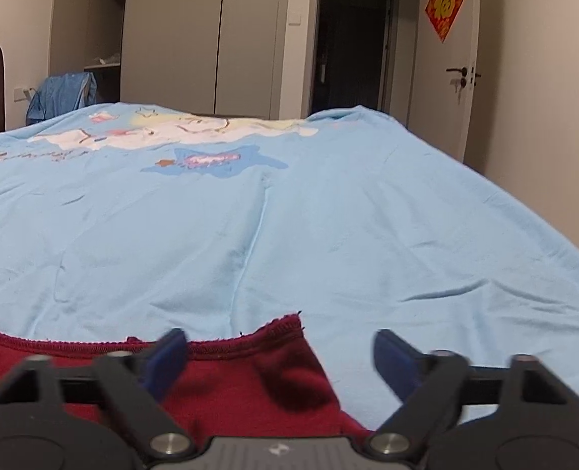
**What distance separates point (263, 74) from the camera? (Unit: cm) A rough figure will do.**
Estimated at 261cm.

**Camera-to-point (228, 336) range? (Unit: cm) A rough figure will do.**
I'd say 25cm.

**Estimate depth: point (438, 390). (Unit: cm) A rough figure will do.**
Its depth is about 7cm.

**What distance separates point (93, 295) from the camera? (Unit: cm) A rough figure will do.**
Roughly 28cm from the viewpoint.

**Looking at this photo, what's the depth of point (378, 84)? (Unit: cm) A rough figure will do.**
I'd estimate 402cm.

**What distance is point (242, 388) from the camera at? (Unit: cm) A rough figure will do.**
18cm or so.

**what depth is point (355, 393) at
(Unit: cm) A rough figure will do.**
Estimated at 21cm.

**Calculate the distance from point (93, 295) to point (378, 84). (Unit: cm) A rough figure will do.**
Close to 432cm.

